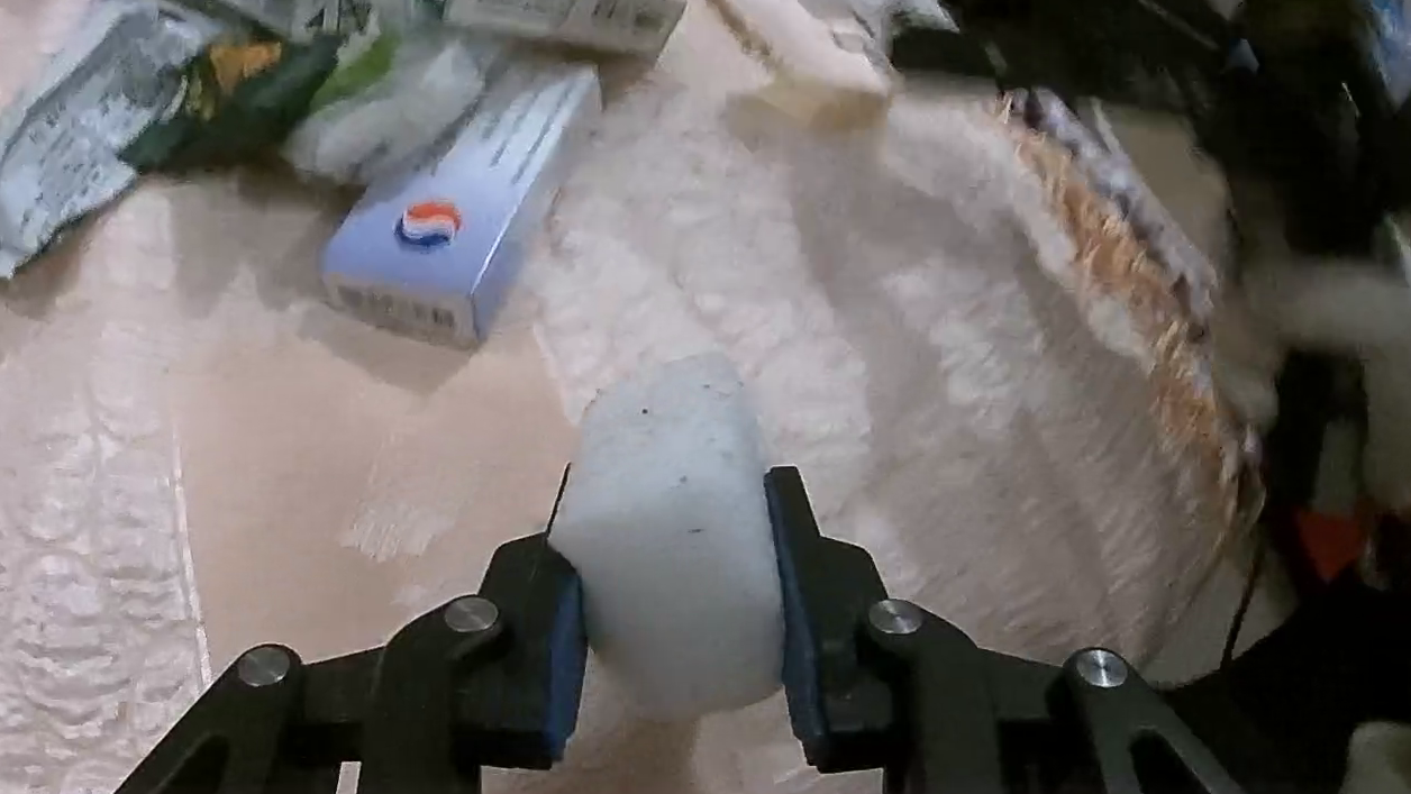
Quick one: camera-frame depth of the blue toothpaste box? The blue toothpaste box sits about 16cm away.
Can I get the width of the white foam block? Looks like 3cm.
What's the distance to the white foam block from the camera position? Approximately 9cm.
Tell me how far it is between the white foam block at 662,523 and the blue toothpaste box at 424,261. That's roughly 11cm.
